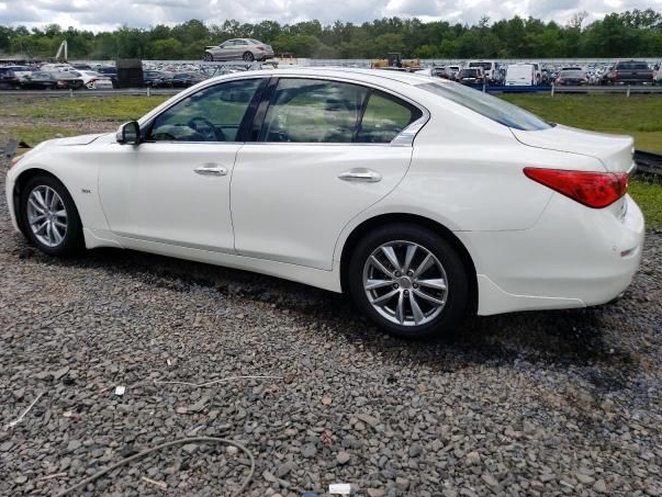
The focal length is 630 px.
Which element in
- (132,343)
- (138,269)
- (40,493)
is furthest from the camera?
(138,269)

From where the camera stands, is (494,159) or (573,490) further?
(494,159)

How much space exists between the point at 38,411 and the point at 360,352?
1759mm

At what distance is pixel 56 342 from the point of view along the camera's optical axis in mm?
3731

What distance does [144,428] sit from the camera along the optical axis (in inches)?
116

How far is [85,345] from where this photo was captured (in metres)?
3.71

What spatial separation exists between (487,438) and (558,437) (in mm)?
336

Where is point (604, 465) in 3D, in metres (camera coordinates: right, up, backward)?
(1.20, -0.95, -2.74)

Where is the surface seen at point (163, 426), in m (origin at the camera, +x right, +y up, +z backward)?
(-0.79, -0.84, -2.96)

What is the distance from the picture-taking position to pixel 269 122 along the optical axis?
14.0 feet

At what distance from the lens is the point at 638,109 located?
3077 centimetres

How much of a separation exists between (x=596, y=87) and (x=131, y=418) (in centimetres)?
4248

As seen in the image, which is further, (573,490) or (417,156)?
(417,156)

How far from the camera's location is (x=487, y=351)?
3.79m

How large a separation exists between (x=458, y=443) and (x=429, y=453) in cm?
16

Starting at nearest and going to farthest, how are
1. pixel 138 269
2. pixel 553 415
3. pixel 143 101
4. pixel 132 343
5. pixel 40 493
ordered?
1. pixel 40 493
2. pixel 553 415
3. pixel 132 343
4. pixel 138 269
5. pixel 143 101

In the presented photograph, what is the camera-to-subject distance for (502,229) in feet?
11.2

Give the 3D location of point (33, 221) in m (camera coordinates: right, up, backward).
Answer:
(-2.55, 0.24, -5.36)

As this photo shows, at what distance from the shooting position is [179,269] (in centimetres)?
516

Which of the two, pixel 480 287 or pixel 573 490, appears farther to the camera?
pixel 480 287

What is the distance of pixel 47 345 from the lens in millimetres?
3702

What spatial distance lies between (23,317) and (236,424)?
192 centimetres

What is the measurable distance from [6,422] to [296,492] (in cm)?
146
